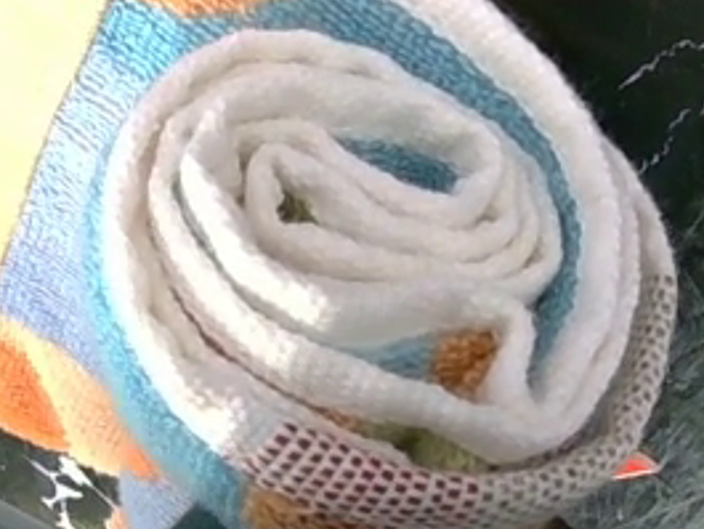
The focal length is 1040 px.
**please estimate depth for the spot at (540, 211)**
4.2 in

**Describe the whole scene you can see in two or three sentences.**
A thick, textured cloth that looks like a towel is loosely rolled up and seen from its end, with pale edges and patches of blue, orange and other colours. It rests on a dark, mottled surface with pale, vein-like streaks. Bright light falls on parts of the cloth, especially towards the left.

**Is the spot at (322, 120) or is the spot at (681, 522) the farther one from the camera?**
The spot at (681, 522)

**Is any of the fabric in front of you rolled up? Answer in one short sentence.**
Yes, some of the fabric is rolled into a spiral.

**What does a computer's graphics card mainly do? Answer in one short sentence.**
It processes and produces the images shown on a display.

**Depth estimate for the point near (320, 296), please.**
3.8 in

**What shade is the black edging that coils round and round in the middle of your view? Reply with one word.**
White.

